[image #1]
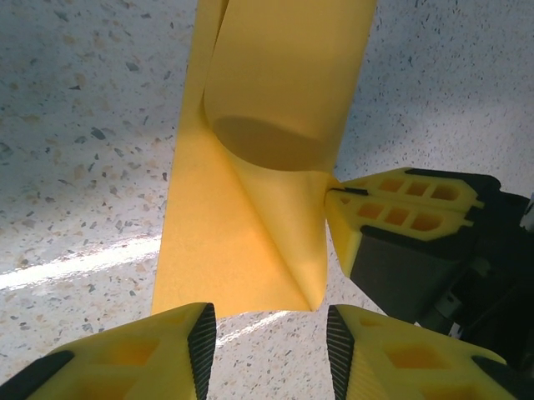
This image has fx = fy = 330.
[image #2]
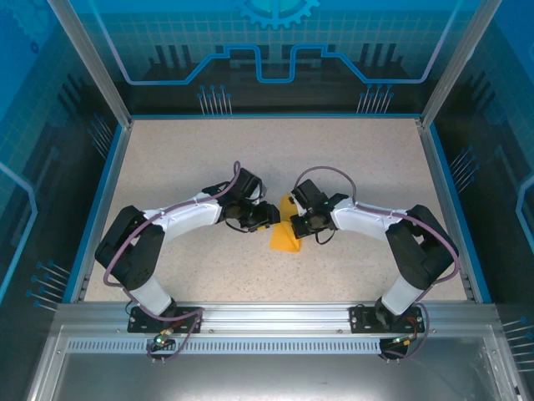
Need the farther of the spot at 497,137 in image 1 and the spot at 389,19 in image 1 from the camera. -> The spot at 497,137 in image 1.
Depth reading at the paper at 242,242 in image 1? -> About 169 mm.
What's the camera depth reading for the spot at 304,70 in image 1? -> About 156 mm.
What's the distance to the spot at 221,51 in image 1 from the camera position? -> About 131 mm.
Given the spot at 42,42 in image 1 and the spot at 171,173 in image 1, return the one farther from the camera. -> The spot at 171,173 in image 1.
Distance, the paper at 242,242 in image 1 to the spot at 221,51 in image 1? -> About 91 mm.
